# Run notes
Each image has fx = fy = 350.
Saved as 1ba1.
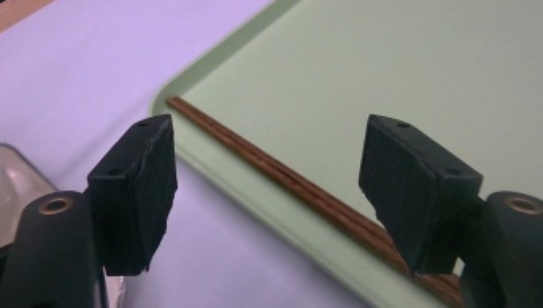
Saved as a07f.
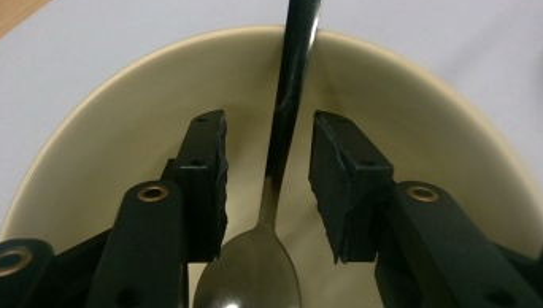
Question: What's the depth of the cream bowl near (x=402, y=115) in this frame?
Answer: 3.5 in

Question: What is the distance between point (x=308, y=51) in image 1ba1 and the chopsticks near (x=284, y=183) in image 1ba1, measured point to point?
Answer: 4.5 in

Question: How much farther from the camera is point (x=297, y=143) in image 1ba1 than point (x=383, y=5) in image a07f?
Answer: 1.5 in

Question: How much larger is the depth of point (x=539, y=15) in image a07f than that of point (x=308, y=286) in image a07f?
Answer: 0.9 in

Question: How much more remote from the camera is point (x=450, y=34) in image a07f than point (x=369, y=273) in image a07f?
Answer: 1.0 in

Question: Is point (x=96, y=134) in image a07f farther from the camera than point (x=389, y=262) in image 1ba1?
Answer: nope

